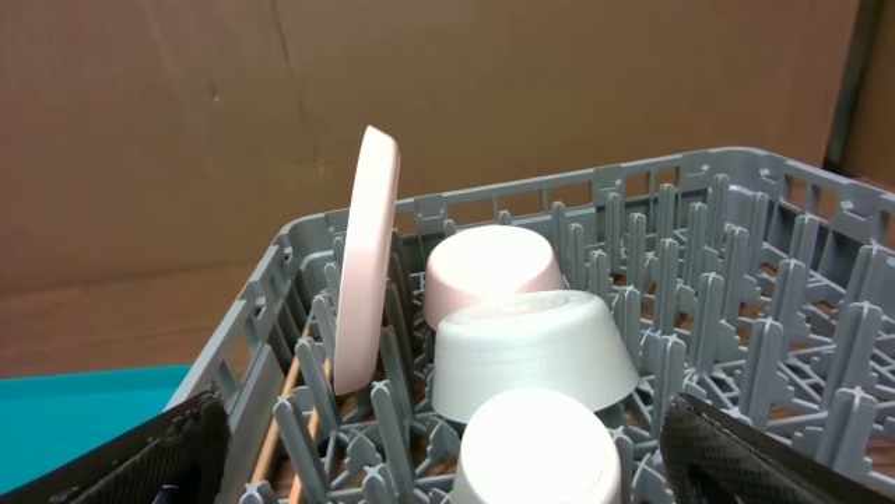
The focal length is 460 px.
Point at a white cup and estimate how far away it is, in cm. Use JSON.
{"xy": [539, 454], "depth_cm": 15.8}
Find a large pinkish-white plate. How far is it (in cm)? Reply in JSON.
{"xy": [371, 214], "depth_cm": 24.9}
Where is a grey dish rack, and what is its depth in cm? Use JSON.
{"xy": [701, 251], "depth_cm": 41.8}
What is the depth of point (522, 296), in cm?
29.1
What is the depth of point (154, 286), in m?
0.630
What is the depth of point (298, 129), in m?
0.567
